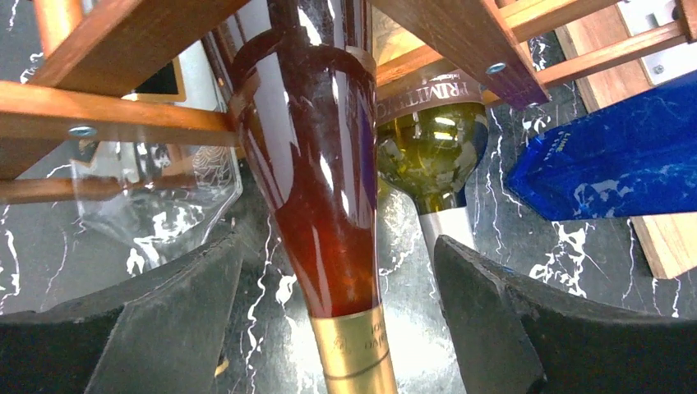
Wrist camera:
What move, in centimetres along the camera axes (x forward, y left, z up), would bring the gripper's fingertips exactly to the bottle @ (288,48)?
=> (-3.0, 1.6, 6.9)
